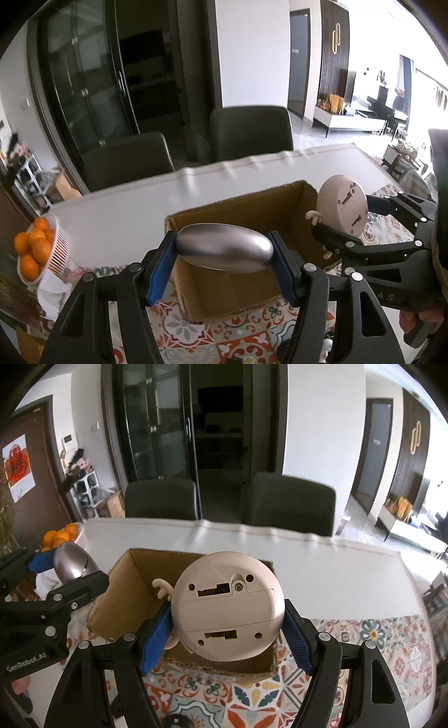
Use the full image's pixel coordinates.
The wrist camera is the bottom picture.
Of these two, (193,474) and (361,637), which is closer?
(361,637)

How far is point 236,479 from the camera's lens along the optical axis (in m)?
2.69

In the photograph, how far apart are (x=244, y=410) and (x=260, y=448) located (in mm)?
377

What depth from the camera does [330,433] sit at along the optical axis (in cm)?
80.6

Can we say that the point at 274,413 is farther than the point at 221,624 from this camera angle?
Yes

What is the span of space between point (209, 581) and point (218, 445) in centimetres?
321.6

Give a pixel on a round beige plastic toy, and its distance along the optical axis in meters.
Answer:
(228, 605), 0.092 meters

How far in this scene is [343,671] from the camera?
0.22 metres

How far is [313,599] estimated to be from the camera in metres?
0.35

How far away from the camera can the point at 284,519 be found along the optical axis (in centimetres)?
66.2

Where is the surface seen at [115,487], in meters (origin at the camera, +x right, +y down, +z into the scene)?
(-1.180, -0.735, 1.459)

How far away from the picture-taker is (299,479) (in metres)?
0.60

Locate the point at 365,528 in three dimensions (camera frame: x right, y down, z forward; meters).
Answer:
(1.985, -0.406, 1.837)

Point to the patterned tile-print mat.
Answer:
[373,631]

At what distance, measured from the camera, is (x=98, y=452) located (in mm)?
1161

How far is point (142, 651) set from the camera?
0.213 ft

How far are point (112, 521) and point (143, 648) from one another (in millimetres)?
747

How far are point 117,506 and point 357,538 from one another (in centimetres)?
280.1

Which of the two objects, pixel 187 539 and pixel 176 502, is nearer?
pixel 187 539
